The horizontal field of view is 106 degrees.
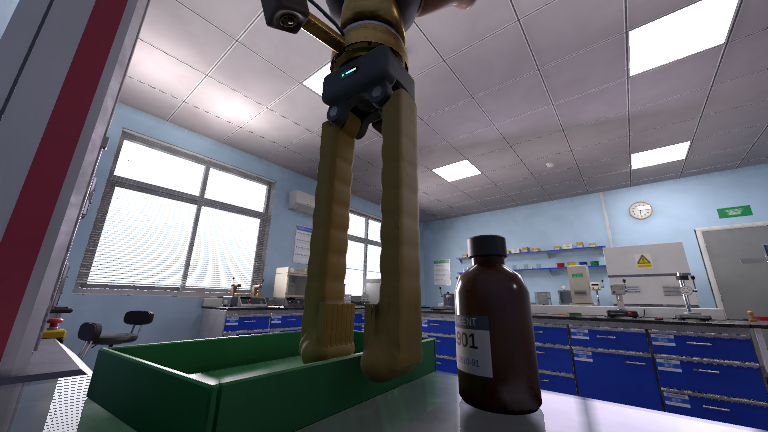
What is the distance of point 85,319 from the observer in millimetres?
2665

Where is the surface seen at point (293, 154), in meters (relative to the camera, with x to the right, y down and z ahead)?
(-1.287, -0.875, 4.148)

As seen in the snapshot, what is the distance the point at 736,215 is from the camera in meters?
4.19

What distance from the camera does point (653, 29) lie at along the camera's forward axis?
7.111 feet

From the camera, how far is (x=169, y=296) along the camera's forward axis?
3.18 meters

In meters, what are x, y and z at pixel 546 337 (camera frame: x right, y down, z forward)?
(1.405, 1.051, 2.522)

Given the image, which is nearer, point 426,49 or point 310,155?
point 426,49

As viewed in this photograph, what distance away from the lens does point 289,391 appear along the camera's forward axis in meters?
0.15

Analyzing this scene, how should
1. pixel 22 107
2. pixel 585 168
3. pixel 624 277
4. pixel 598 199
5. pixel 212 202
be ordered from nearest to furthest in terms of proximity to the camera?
pixel 22 107 < pixel 624 277 < pixel 212 202 < pixel 585 168 < pixel 598 199

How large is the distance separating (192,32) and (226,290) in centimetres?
285.2

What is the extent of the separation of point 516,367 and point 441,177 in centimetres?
475.9

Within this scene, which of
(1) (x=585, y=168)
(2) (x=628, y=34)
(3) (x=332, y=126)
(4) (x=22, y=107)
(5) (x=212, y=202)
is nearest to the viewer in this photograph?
(3) (x=332, y=126)

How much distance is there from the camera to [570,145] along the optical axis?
376.5 cm

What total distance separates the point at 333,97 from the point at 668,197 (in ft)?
21.10

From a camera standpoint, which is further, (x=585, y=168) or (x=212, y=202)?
(x=585, y=168)

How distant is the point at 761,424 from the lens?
1738 mm

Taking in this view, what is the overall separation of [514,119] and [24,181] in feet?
11.81

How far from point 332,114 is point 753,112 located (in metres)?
4.94

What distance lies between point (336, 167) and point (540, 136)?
13.080 ft

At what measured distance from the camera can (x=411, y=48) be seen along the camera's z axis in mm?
2375

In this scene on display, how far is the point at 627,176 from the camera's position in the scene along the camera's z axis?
15.224ft

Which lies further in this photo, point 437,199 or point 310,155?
point 437,199

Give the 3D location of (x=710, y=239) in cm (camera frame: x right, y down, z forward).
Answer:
(474.0, 34.1, 423.4)
